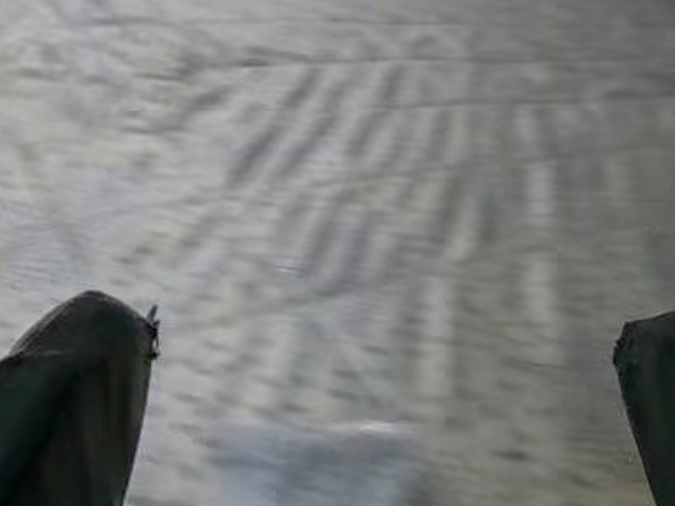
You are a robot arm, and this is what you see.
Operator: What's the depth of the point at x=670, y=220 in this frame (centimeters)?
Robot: Roughly 54cm.
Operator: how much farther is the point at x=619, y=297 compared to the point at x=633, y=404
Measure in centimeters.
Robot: That's about 34cm.
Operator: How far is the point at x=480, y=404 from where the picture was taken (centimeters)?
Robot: 34cm from the camera.
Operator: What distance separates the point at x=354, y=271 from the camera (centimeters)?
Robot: I'd estimate 41cm.
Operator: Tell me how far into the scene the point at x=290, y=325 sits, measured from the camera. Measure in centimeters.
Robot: The point at x=290, y=325 sits about 36cm away.
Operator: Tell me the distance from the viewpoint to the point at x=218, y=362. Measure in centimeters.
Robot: Looks like 33cm.
